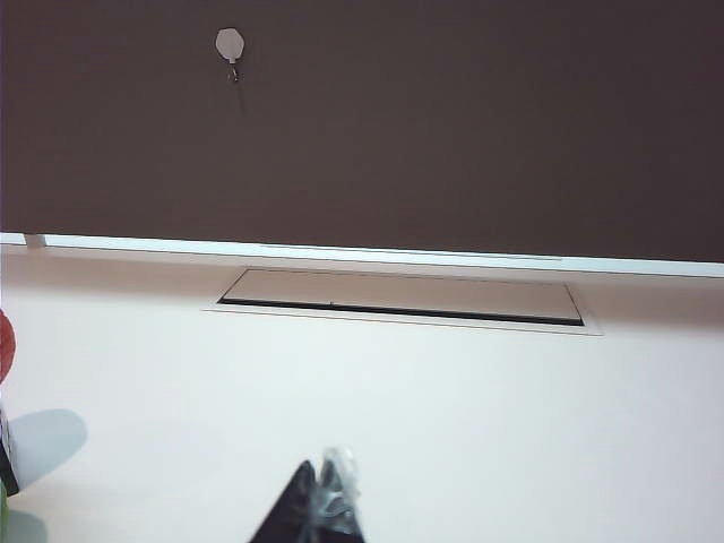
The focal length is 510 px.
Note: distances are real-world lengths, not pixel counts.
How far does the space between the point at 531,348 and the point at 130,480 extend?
0.323 metres

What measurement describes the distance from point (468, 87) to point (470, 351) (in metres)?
0.272

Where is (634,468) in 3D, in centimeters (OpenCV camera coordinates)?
(16.5, 12.4, 32.1)

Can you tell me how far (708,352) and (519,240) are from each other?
21.8 cm

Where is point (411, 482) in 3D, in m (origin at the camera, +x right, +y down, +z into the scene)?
(0.026, 0.130, 0.315)

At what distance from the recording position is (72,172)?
0.637m

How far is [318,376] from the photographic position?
1.369 ft

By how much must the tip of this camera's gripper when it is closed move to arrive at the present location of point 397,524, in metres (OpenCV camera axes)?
(0.025, 0.104, 0.191)

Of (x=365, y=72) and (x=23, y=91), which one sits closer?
(x=365, y=72)

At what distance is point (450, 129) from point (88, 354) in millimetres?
414

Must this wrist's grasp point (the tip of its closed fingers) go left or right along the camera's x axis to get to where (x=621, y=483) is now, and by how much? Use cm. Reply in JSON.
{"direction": "right", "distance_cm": 16.1}

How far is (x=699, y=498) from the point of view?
0.981ft

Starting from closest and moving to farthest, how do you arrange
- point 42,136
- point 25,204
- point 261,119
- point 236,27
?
1. point 236,27
2. point 261,119
3. point 42,136
4. point 25,204

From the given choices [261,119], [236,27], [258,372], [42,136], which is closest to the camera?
[258,372]

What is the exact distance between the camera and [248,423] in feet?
1.199

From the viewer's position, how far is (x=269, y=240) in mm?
639

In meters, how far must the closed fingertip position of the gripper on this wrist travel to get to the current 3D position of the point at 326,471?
0.246

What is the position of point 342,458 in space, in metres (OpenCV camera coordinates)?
(-0.017, 0.122, 0.334)

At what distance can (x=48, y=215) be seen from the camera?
66.7cm

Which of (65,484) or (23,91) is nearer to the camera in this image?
(65,484)

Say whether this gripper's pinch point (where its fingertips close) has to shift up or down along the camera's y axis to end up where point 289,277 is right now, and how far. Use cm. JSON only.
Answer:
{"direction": "up", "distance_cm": 2.8}

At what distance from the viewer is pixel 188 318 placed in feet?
1.671

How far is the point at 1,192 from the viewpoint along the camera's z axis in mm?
662

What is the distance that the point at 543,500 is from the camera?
30.0cm

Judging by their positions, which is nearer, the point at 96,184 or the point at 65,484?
the point at 65,484

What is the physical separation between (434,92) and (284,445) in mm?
381

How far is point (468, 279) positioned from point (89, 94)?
0.482 meters
